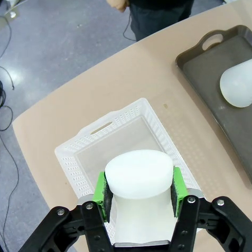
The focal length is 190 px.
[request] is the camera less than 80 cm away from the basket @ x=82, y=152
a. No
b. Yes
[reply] b.
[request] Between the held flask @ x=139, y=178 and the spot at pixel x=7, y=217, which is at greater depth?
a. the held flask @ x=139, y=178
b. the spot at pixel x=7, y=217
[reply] b.
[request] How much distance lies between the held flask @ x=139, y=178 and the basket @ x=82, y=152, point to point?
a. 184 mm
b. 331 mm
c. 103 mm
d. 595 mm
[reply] b.
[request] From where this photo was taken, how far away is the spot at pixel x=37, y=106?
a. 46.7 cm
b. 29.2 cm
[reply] a.
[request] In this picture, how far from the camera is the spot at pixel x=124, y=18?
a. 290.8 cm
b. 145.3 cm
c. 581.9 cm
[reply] b.
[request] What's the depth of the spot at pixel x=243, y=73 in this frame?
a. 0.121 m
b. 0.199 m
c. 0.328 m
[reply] c.
